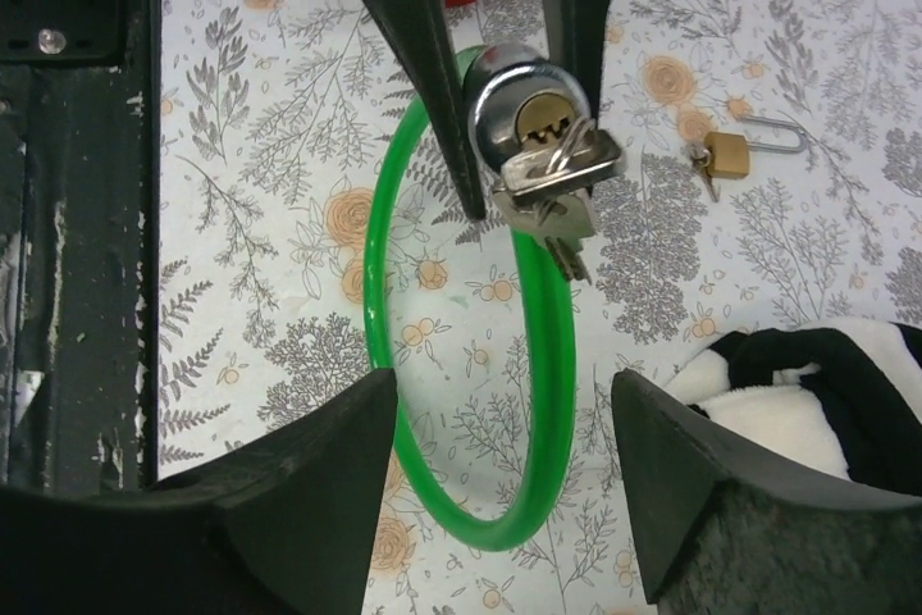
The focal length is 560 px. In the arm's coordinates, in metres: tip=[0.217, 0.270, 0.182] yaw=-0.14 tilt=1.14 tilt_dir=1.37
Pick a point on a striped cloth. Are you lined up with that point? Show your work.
Striped cloth: at (899, 406)
Going straight down, the gripper lands at: (467, 424)
Error right in the picture ~ 0.216 m
Error up in the picture ~ 0.005 m
Picture right, in the arm's axes = (cos(yaw), sin(yaw)) = (cos(-0.14), sin(-0.14)) = (0.990, -0.140)
Picture up, in the arm's axes = (-sin(yaw), cos(yaw)) = (0.140, 0.990)
Move = error right * picture right + error up * picture up = 0.216 * (0.990, -0.140) + 0.005 * (0.140, 0.990) = (0.215, -0.025) m
Target = tip + move = (0.217, 0.270) + (0.215, -0.025) = (0.432, 0.245) m
Length of the move = sqrt(0.215**2 + (-0.025)**2) = 0.216 m
Lined up (within 0.02 m)? 0.216 >= 0.02, so no
